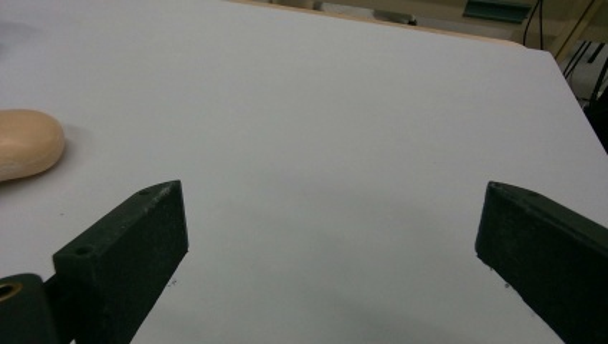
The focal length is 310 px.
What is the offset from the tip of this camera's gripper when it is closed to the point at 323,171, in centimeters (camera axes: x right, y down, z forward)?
(0.3, -0.7, 7.9)

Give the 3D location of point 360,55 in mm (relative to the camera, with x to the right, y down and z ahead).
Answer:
(57, -116, 309)

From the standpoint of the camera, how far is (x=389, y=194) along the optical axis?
18.0 centimetres

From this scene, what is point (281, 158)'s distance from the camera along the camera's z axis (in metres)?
0.198

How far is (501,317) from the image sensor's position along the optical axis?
0.434 feet

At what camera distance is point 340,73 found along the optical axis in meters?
0.279

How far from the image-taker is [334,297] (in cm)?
13.6

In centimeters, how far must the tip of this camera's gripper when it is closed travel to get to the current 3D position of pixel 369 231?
6.0

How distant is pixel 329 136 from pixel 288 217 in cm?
7.3

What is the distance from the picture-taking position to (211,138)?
209 millimetres

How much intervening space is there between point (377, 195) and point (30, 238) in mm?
179

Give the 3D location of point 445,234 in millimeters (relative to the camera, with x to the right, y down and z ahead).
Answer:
(74, 33, 162)

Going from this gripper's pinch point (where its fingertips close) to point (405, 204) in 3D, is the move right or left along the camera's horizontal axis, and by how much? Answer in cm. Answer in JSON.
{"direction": "right", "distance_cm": 4.8}

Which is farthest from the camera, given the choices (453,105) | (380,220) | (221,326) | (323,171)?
(453,105)

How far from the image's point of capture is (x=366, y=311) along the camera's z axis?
0.132m

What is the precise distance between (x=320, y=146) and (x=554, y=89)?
227 millimetres

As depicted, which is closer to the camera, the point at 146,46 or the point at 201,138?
the point at 201,138

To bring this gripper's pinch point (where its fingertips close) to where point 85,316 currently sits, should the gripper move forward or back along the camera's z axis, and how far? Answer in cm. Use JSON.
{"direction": "back", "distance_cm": 5.4}

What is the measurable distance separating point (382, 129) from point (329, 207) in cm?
8.3

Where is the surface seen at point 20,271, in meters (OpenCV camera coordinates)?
(-0.127, 0.045, 0.139)

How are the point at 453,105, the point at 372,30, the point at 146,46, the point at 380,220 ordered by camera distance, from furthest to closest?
the point at 372,30
the point at 146,46
the point at 453,105
the point at 380,220

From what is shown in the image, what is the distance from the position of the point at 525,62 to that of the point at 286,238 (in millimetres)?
313

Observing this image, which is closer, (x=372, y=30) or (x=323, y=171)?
(x=323, y=171)

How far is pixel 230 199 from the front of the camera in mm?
173

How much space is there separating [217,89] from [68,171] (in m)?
0.119

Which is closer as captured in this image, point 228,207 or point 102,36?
point 228,207

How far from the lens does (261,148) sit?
0.204 meters
